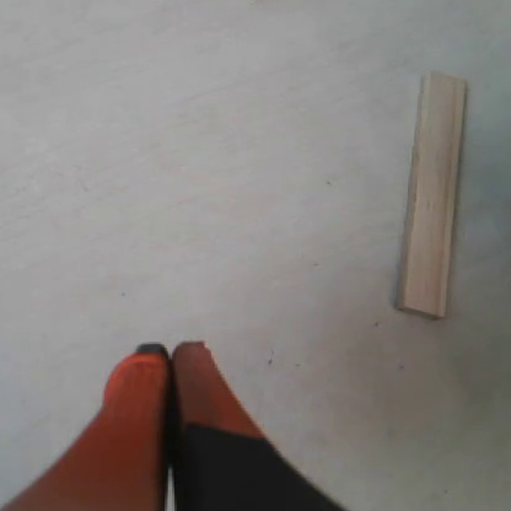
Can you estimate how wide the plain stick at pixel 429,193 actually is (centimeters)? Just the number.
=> 1.9
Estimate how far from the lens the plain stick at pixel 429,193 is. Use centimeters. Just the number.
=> 24.5
